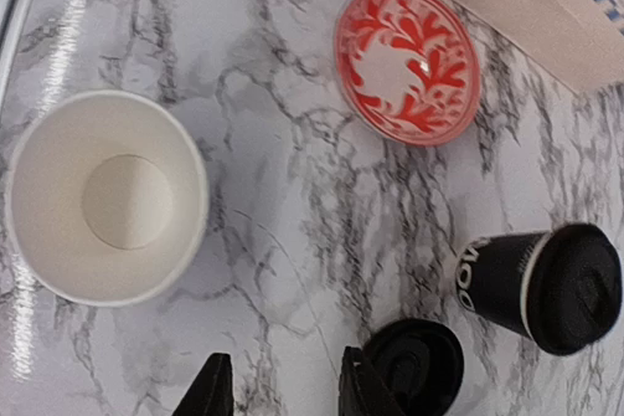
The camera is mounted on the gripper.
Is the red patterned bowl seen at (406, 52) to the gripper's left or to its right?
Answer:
right
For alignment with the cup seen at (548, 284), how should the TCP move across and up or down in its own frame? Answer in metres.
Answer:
0.155 to the right, 0.071 down
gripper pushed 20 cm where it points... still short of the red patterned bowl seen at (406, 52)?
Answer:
Yes
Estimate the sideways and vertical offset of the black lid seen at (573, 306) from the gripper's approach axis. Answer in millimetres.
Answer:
176 to the right, 85 down
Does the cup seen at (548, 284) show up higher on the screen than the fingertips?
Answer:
Yes
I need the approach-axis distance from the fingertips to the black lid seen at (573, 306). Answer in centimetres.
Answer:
8.3
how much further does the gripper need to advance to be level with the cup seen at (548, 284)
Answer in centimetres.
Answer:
9.2
